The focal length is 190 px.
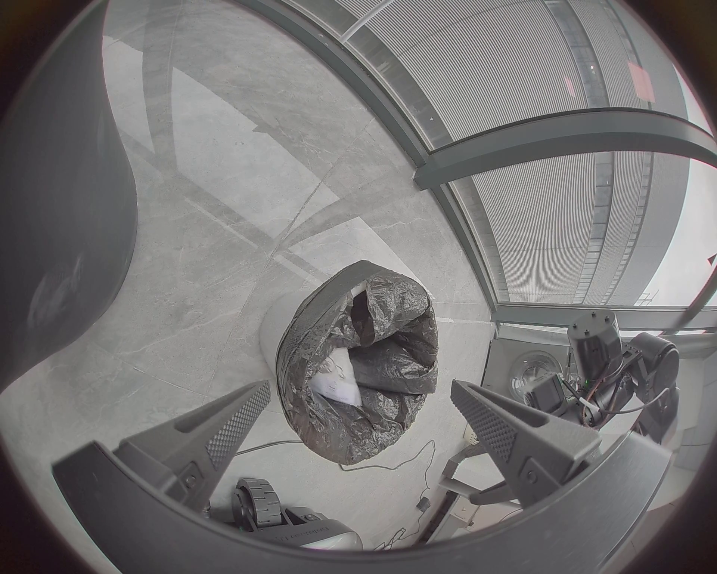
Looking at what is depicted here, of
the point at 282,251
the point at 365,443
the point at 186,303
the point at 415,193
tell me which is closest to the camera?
the point at 365,443

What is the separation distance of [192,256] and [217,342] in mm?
152

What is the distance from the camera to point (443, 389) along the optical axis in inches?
35.26

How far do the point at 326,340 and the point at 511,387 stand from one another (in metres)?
1.943

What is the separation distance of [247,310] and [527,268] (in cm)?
145.5

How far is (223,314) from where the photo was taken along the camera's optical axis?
294 mm

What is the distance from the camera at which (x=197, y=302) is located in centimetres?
26.5

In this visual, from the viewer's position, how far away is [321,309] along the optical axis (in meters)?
0.158

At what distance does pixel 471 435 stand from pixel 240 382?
1.836m

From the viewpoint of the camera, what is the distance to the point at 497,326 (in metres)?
1.640

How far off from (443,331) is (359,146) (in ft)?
2.669

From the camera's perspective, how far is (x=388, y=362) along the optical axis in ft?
0.917

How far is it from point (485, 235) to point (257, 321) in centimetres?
115.4

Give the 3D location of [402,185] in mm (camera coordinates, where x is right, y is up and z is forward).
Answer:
(154, 362, 628)

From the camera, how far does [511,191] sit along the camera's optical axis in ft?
2.119

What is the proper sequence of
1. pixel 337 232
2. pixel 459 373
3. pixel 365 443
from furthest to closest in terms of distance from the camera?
pixel 459 373 → pixel 337 232 → pixel 365 443

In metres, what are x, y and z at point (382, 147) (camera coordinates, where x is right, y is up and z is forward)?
(0.079, 0.472, 0.562)

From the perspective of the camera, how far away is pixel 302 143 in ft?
1.238

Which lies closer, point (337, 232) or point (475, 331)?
point (337, 232)

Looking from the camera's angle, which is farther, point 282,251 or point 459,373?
point 459,373

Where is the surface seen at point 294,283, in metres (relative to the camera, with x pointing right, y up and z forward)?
(-0.132, 0.011, 0.384)

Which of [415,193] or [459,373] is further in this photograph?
[459,373]

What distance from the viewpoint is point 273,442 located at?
0.340 m
